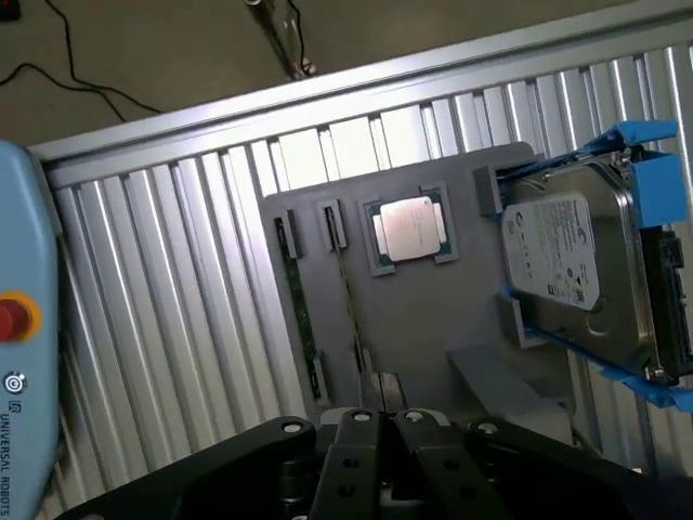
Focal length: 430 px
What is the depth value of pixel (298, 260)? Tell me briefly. Pixel (298, 260) has a depth from the camera of 32.4 centimeters.
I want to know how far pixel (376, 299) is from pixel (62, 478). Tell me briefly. distance from pixel (376, 299) to pixel (62, 478) is roughly 30.7 centimeters
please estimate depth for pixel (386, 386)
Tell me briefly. Pixel (386, 386) lies at roughly 14.3 centimeters from the camera.
